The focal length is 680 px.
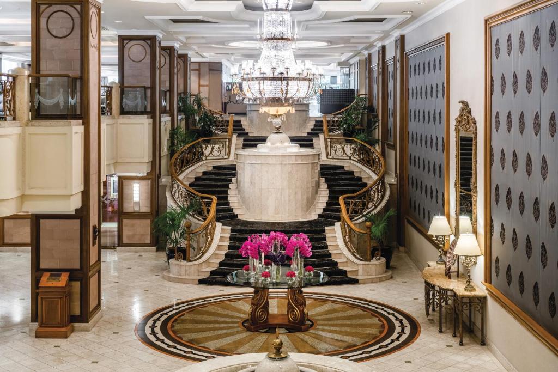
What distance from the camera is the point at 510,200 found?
7.81 metres

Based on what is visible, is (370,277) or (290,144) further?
(290,144)

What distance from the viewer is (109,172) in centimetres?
1333

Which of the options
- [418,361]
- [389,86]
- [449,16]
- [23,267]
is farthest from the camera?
[389,86]

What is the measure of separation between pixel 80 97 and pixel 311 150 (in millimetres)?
7353

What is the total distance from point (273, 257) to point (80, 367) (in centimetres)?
288

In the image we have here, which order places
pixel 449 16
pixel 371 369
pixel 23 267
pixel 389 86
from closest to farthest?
1. pixel 371 369
2. pixel 449 16
3. pixel 23 267
4. pixel 389 86

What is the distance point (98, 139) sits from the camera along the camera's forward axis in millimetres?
10031

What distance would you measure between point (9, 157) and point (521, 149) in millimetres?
6008

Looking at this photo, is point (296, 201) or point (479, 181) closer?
point (479, 181)

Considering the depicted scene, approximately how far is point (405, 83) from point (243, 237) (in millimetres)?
4912

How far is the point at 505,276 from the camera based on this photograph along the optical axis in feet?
26.5

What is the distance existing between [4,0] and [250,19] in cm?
472

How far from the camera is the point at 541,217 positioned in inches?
270

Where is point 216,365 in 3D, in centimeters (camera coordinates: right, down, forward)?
(-60, 171, 645)

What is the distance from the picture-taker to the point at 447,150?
440 inches

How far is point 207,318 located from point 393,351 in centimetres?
298

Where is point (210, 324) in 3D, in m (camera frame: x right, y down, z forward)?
(-1.02, 2.06, 10.09)

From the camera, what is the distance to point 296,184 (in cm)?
1486

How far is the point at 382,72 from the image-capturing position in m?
18.0

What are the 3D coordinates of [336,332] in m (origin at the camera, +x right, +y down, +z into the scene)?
(0.82, 2.10, 9.71)

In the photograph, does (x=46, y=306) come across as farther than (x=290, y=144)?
No

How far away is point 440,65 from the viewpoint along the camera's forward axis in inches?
459
